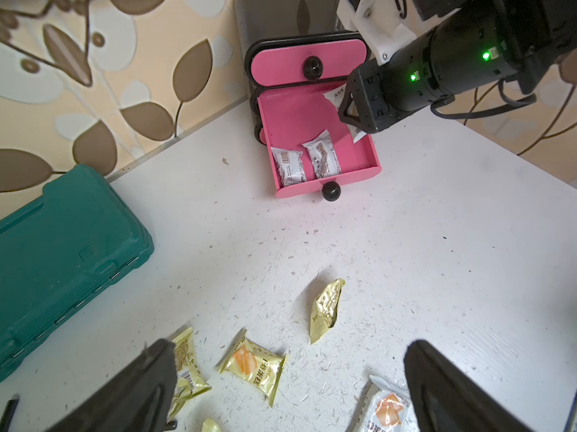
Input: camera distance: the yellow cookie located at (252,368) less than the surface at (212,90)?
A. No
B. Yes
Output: B
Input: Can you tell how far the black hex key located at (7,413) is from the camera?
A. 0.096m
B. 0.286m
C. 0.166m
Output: B
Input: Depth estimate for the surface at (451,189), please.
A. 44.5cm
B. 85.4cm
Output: A
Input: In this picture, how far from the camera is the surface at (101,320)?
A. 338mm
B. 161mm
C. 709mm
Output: A
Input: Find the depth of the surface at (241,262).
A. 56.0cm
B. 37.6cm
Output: B
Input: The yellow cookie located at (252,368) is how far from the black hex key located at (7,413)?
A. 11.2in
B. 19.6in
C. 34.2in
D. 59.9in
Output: A
